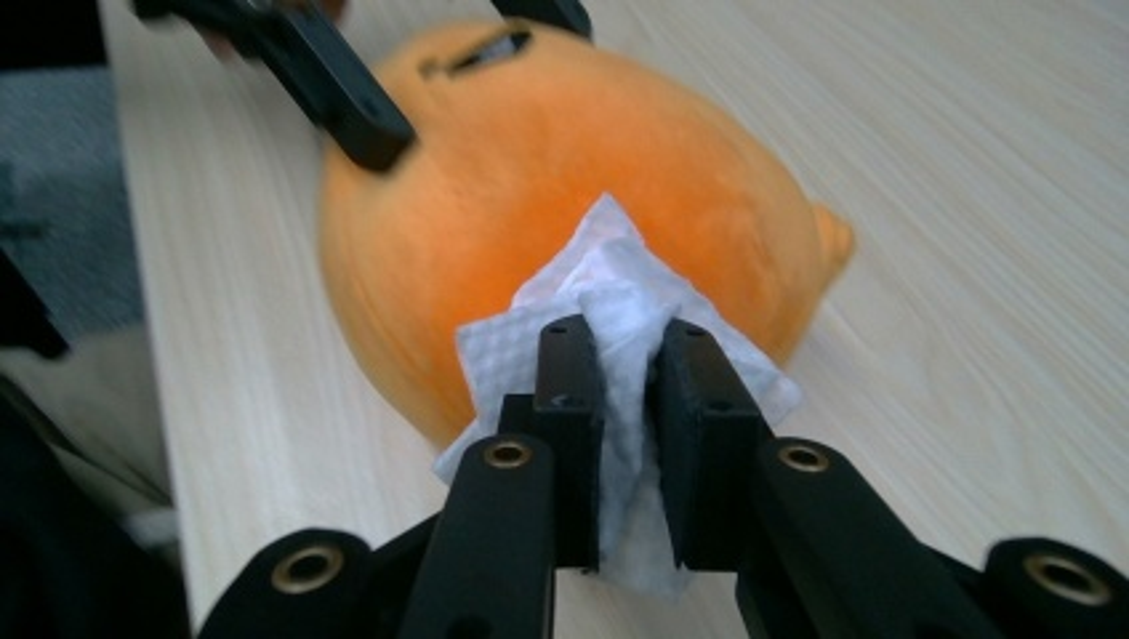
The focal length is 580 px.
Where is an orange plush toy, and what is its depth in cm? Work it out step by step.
Position in the image: (549, 126)
Endpoints: (322, 266), (769, 156)
Span in pixels = √((769 − 322)² + (266 − 156)²) = 460 px
True span ≈ 10.9 cm
Depth = focal length × true span ÷ span in pixels = 580 × 10.9 ÷ 460 = 13.7 cm
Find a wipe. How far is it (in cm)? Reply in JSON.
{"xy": [605, 280], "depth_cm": 9.3}
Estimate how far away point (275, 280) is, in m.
0.216
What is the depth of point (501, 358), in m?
0.092
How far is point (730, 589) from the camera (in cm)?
16.3
